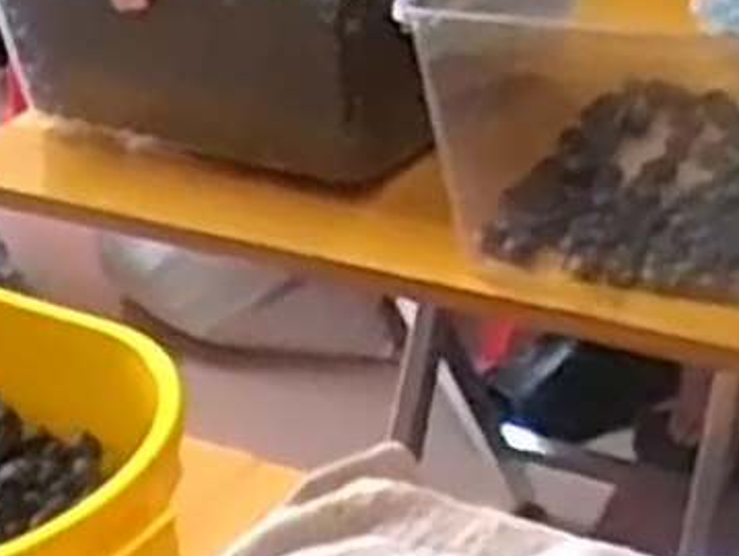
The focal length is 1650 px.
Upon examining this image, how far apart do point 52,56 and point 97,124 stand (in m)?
0.05

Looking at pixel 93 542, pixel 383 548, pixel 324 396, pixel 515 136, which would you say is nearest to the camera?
pixel 93 542

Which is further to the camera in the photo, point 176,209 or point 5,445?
point 176,209

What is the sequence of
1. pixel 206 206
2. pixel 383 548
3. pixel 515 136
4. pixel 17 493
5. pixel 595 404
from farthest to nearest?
pixel 595 404
pixel 515 136
pixel 206 206
pixel 383 548
pixel 17 493

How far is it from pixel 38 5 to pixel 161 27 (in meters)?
0.09

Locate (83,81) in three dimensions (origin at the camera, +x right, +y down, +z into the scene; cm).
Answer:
(-17.4, -12.0, 99.1)

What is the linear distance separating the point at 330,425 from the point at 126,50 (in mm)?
888

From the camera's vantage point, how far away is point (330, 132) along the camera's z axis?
91.7 cm

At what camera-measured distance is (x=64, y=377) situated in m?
0.60

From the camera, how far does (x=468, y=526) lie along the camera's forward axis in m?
0.65

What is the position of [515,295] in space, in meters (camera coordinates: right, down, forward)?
(0.072, 0.008, 0.820)

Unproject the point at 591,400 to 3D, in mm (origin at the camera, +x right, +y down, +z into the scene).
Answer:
(184, 101, 1393)

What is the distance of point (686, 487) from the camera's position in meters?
1.42

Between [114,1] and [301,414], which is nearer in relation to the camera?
[114,1]

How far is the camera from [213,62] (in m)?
0.93

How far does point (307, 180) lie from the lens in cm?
93.0

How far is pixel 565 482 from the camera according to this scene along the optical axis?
1469 mm

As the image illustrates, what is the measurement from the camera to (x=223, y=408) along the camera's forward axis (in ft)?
5.85

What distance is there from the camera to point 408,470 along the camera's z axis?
685 mm

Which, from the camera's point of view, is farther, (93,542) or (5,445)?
(5,445)

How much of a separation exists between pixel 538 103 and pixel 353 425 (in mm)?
794

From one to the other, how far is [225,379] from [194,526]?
112.1 centimetres
